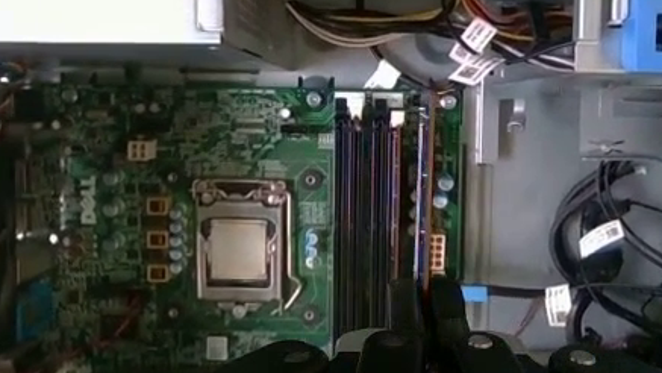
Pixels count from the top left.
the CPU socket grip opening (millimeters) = 49
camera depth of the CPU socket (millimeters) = 323
